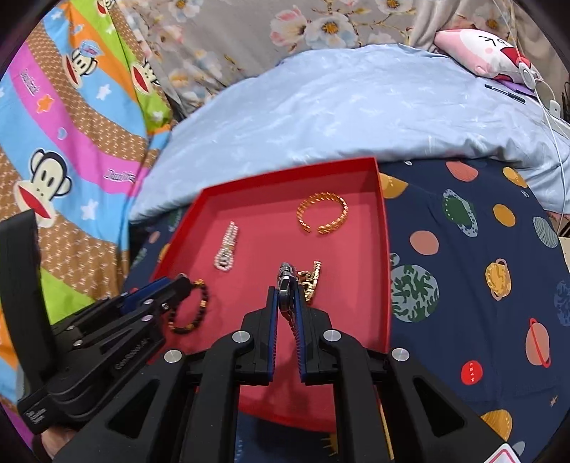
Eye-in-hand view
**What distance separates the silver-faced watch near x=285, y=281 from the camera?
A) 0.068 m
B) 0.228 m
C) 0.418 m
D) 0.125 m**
D)

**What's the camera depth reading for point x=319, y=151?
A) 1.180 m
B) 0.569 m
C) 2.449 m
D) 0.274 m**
D)

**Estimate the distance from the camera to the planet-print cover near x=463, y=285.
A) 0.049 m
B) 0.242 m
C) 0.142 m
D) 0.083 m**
C)

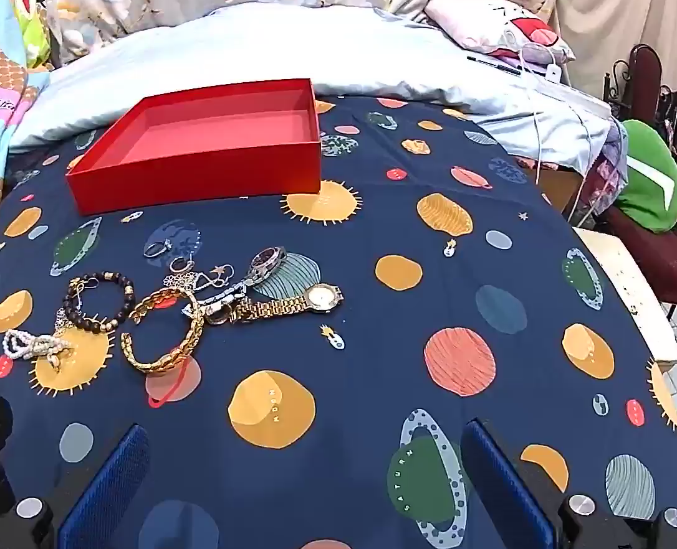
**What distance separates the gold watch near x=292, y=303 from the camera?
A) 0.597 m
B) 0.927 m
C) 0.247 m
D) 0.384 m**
C)

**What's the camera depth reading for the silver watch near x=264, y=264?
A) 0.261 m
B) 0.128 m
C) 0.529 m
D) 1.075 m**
A)

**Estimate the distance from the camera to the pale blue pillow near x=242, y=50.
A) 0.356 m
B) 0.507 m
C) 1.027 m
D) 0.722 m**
D)

